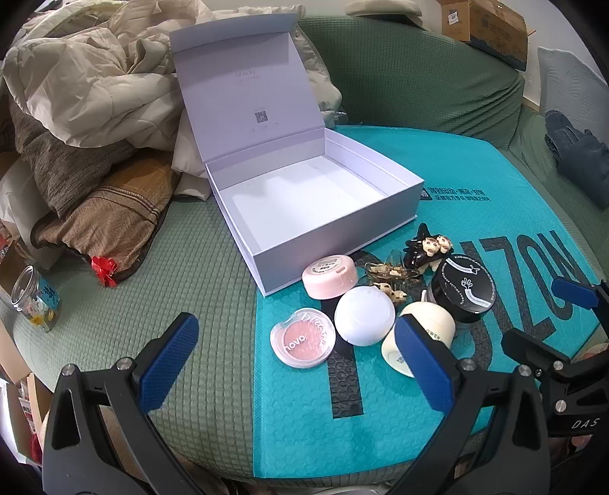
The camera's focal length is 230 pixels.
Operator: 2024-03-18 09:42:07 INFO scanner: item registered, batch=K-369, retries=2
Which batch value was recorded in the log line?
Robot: The recorded batch value was K-369.
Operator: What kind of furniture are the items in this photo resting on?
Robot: They are on a sofa with a green textured cover.
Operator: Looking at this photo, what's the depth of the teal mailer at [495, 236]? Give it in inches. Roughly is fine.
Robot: 10 in
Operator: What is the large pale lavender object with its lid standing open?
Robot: An open gift box
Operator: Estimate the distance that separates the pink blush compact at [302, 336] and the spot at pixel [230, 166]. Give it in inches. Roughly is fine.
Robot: 11 in
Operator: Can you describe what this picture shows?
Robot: An open lavender box sits on a green sofa near several small round containers and hair clips on a teal printed sheet, with a pile of clothes to the left and black gripper arms with blue pads in front.
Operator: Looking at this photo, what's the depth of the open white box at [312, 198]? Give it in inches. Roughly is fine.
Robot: 13 in
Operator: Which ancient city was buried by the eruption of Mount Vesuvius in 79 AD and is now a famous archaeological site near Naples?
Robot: Pompeii was buried by the eruption of Mount Vesuvius.
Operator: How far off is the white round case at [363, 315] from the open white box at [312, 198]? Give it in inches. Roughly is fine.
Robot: 8 in
